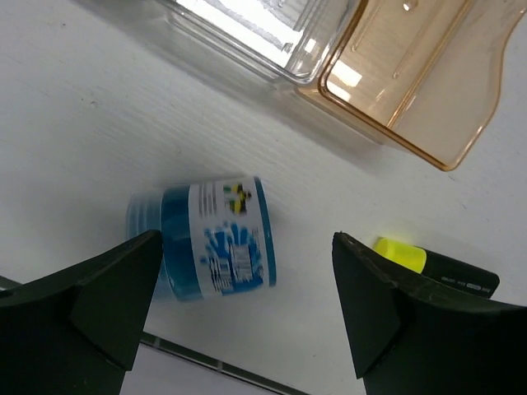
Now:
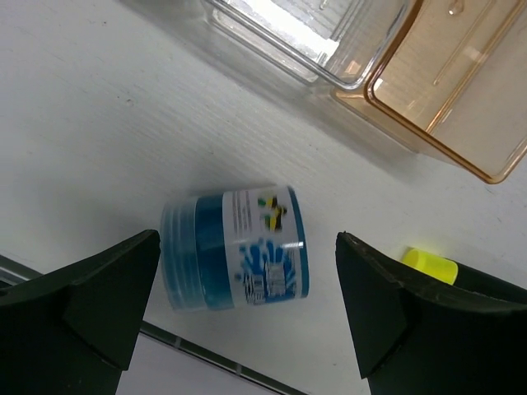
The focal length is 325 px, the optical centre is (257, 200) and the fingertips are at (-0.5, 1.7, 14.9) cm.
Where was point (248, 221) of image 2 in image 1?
[212, 209]
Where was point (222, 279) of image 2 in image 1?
[189, 268]
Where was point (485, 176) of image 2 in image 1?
[440, 164]
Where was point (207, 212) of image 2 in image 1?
[174, 203]
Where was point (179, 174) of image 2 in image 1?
[146, 173]
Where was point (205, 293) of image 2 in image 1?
[173, 284]
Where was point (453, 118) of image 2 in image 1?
[415, 109]
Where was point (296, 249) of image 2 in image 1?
[260, 235]
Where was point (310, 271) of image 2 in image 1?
[276, 258]
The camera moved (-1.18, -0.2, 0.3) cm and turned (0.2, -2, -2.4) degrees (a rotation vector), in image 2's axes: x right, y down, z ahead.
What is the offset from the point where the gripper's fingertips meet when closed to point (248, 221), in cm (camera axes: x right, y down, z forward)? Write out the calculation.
Same point in image 1: (212, 209)
Lens distortion: small
Corrected for the turn = (212, 209) rotated by (-0.2, 2, 2.4) degrees = (223, 208)
Disparity in x = 223 - 248 = -25 px
Pixels from centre = 223 - 257 = -34 px
Depth = (focal length · move right - pixels from centre · move ahead) / disparity = (325 · (-1.18) - (-34) · 0.3) / (-25) = (-383.5 - (-10.2)) / (-25) = -373.3 / (-25) = 14.9 cm
Right of the camera = (x - centre x) · depth / focal length = (248 - 257) · 14.9 / 325 = -0.4 cm
Down from the camera = (y - centre y) · depth / focal length = (221 - 200) · 14.9 / 325 = 1.0 cm
Offset = (right, down, depth) - fingertips = (-0.4, 1.0, 14.9) - (-0.5, 1.7, 14.9) = (0.1, -0.7, 0.0) cm
Between the fingers? maybe
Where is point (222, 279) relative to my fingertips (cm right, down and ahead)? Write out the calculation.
Same point in image 1: (189, 268)
Lens distortion: small
Corrected for the turn = (189, 268) rotated by (-0.2, 2, 2.4) degrees = (198, 266)
Disparity in x = 198 - 222 = -24 px
Pixels from centre = 198 - 257 = -59 px
Depth = (focal length · move right - pixels from centre · move ahead) / disparity = (325 · (-1.18) - (-59) · 0.3) / (-24) = (-383.5 - (-17.7)) / (-24) = -365.8 / (-24) = 15.2 cm
Right of the camera = (x - centre x) · depth / focal length = (222 - 257) · 15.2 / 325 = -1.6 cm
Down from the camera = (y - centre y) · depth / focal length = (279 - 200) · 15.2 / 325 = 3.7 cm
Offset = (right, down, depth) - fingertips = (-1.6, 3.7, 15.2) - (-0.5, 1.7, 14.9) = (-1.1, 2.0, 0.3) cm
Between the fingers? maybe
